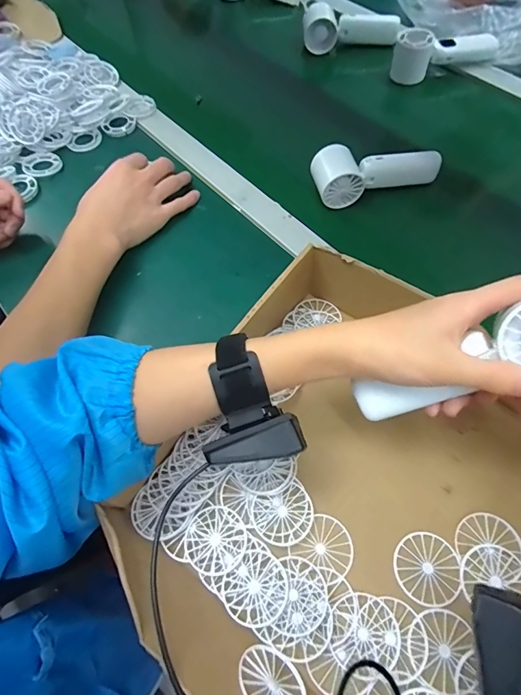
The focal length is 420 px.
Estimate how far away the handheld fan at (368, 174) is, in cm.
53.0
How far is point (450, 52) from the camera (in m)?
0.624
